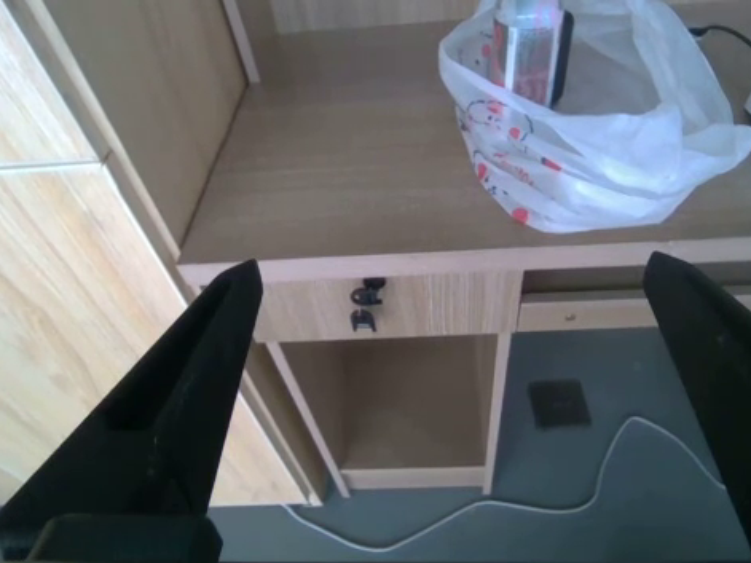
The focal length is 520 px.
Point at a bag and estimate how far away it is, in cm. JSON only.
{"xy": [592, 136], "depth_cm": 37.5}
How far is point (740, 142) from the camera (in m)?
0.369
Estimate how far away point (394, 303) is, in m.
0.508
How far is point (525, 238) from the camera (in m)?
0.448
